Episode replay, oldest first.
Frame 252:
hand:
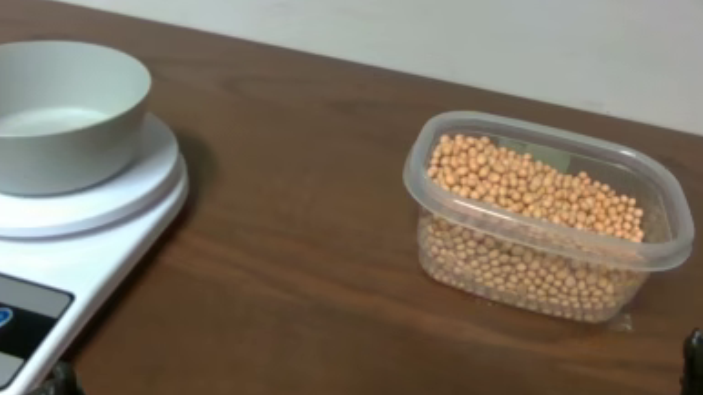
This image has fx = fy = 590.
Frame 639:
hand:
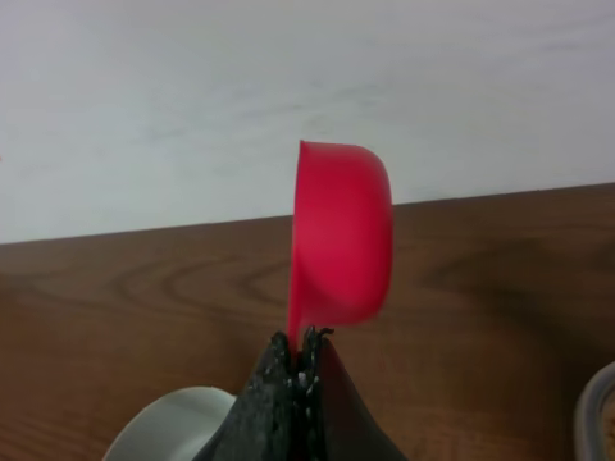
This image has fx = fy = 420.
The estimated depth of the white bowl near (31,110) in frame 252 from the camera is 38.7cm.
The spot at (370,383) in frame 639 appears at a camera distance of 33.7cm.
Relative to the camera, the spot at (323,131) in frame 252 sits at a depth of 50.1cm.
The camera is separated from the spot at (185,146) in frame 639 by 48.1cm.
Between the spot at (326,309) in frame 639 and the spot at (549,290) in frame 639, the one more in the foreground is the spot at (326,309) in frame 639.
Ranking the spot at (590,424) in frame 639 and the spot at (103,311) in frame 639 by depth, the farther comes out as the spot at (103,311) in frame 639.
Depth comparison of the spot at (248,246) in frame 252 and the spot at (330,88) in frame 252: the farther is the spot at (330,88) in frame 252.
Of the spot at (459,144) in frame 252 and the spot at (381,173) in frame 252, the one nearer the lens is the spot at (459,144) in frame 252.
